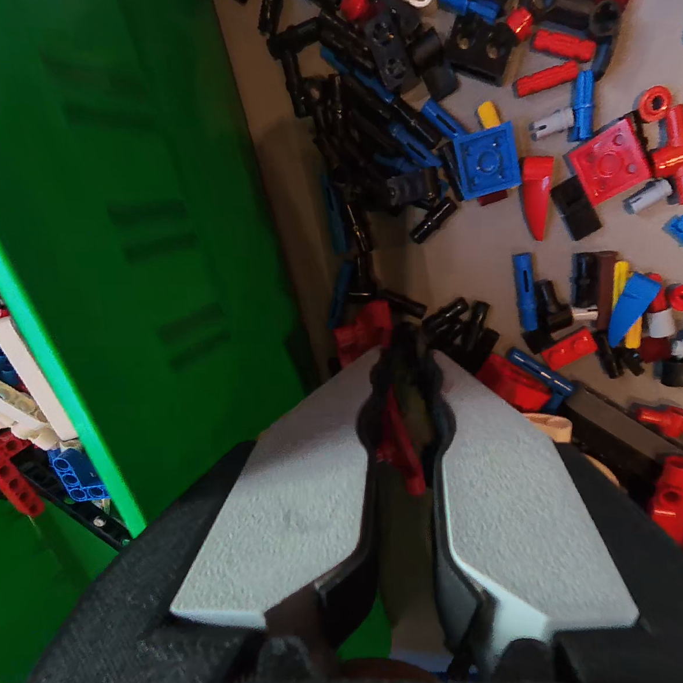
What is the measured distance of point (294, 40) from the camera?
0.14 m

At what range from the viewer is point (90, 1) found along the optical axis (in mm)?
102

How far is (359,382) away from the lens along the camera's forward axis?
0.11 metres

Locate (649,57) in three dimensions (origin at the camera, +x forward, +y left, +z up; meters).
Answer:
(0.118, -0.080, 0.072)

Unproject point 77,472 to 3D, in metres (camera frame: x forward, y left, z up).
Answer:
(0.217, 0.111, -0.059)

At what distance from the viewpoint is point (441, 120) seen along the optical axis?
135 mm

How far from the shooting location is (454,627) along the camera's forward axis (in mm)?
70

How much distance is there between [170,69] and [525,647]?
13.6cm

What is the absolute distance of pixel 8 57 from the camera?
0.267 ft

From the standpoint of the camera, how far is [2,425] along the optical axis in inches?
8.96

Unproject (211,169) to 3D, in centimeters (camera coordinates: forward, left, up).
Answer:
(13.2, 3.1, 4.2)

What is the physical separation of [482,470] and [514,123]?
0.332 ft

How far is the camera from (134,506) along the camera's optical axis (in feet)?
0.27

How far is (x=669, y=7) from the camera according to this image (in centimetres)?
11.4
